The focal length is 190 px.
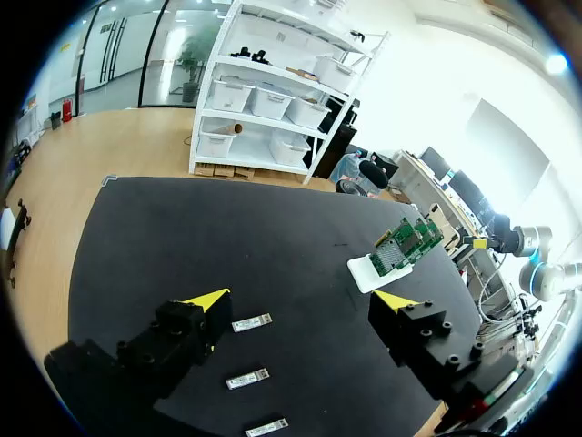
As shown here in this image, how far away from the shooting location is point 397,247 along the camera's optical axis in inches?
12.77

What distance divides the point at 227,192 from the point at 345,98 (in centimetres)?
144.2

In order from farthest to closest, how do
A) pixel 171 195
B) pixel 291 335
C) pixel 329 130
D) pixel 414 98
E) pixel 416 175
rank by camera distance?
1. pixel 416 175
2. pixel 414 98
3. pixel 329 130
4. pixel 171 195
5. pixel 291 335

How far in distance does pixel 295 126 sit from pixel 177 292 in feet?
4.910

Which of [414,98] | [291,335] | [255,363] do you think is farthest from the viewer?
[414,98]

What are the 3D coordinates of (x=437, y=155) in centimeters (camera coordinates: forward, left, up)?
(255.5, -241.0, 117.9)

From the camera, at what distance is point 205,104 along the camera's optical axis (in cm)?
107.0

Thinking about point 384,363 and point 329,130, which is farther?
point 329,130

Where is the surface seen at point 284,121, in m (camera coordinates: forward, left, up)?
(1.374, 0.125, 0.806)

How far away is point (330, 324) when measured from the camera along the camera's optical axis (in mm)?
285

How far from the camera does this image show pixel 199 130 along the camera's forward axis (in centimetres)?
119.7

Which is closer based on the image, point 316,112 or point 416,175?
point 316,112

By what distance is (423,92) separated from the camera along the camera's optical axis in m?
1.844

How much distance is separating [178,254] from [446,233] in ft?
6.775

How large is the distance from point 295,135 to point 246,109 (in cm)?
60.5

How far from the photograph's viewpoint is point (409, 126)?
230.6 centimetres

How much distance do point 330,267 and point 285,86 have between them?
1.810 meters

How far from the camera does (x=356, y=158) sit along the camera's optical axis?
2.093 metres

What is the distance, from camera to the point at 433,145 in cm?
266.9

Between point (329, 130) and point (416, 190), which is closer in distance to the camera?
point (329, 130)

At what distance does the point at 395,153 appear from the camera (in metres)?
2.681

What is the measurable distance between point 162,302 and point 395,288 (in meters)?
0.470

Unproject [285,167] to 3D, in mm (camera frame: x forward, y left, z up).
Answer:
(1734, 130, 519)
